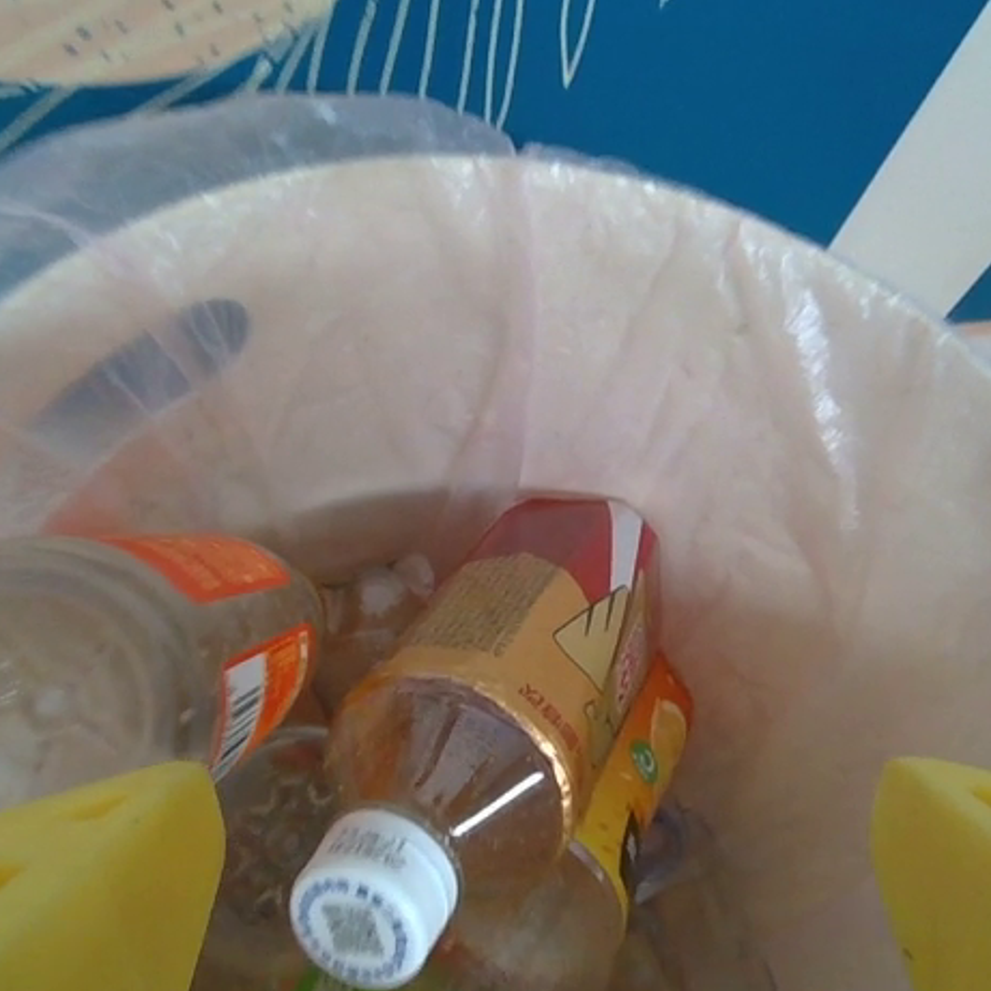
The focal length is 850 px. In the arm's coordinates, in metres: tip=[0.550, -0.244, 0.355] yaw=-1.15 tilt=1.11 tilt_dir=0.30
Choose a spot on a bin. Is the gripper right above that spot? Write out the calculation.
Bin: at (312, 327)
Spot straight below the gripper: (439, 935)
Error right in the image ≈ -0.046 m
Error up in the image ≈ 0.143 m
Image right, in the arm's axes = (cos(yaw), sin(yaw)) = (cos(-1.15), sin(-1.15)) = (0.408, -0.913)
Image up, in the arm's axes = (-sin(yaw), cos(yaw)) = (0.913, 0.408)
Move = error right × image right + error up × image up = -0.046 × (0.408, -0.913) + 0.143 × (0.913, 0.408) = (0.112, 0.100) m
New position = tip + move = (0.550, -0.244) + (0.112, 0.100) = (0.662, -0.144) m
Length of the move = √(0.112² + 0.100²) = 0.150 m
Lined up (within 0.02 m)? 0.150 ≥ 0.02, so no
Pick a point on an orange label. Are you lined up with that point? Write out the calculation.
Orange label: at (209, 570)
Spot straight below the gripper: (439, 935)
Error right in the image ≈ -0.054 m
Error up in the image ≈ 0.060 m
Image right, in the arm's axes = (cos(yaw), sin(yaw)) = (cos(-1.15), sin(-1.15)) = (0.408, -0.913)
Image up, in the arm's axes = (-sin(yaw), cos(yaw)) = (0.913, 0.408)
Move = error right × image right + error up × image up = -0.054 × (0.408, -0.913) + 0.060 × (0.913, 0.408) = (0.033, 0.074) m
New position = tip + move = (0.550, -0.244) + (0.033, 0.074) = (0.583, -0.170) m
Length of the move = √(0.033² + 0.074²) = 0.081 m
Lined up (within 0.02 m)? 0.081 ≥ 0.02, so no
